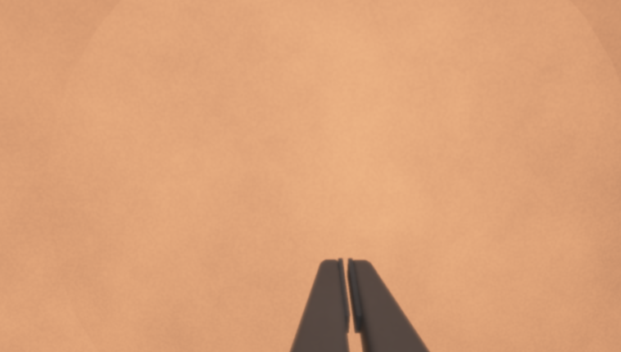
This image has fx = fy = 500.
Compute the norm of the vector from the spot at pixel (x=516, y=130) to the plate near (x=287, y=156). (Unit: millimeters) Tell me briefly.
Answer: Just about 57 millimeters.
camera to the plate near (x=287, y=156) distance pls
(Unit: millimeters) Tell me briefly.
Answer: About 127 millimeters from the camera.
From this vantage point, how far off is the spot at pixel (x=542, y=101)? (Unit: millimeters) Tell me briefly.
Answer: Close to 125 millimeters.
